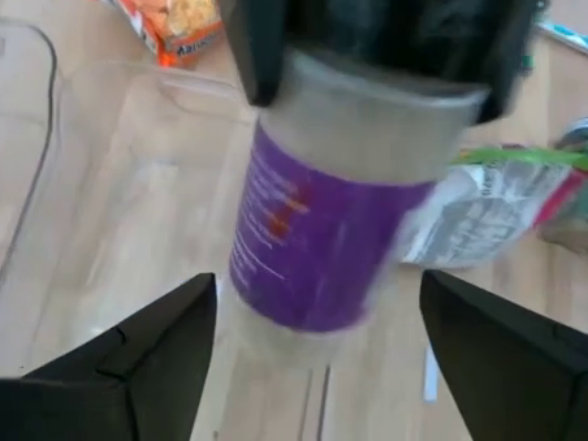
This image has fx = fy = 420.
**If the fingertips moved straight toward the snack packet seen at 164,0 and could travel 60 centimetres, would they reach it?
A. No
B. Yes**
B. Yes

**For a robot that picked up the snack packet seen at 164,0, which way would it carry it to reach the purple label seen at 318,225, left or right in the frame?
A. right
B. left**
A. right

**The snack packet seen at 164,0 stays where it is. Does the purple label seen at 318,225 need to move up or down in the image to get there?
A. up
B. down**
A. up

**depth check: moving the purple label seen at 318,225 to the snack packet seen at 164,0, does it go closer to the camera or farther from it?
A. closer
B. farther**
B. farther

